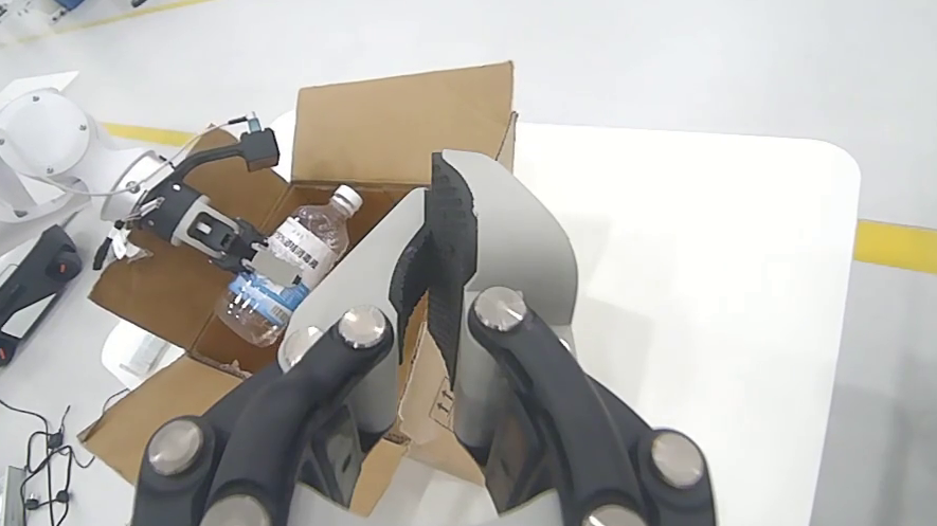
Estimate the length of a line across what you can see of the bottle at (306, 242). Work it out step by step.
Real size ~ 17.4 cm
Edge pixels: (237, 332), (349, 187)
Size in the image = sqrt((349 - 237)**2 + (332 - 187)**2) = 183 px
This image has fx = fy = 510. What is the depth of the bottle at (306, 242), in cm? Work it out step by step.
Distance from the camera = focal length * real size / size in the image = 510 * 17.4 / 183 = 48.5 cm
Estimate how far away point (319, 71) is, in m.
2.50
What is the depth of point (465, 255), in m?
0.11
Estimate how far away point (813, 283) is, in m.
0.45
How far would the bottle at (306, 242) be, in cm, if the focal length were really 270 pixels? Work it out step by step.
Distance from the camera = focal length * real size / size in the image = 270 * 17.4 / 183 = 25.7 cm
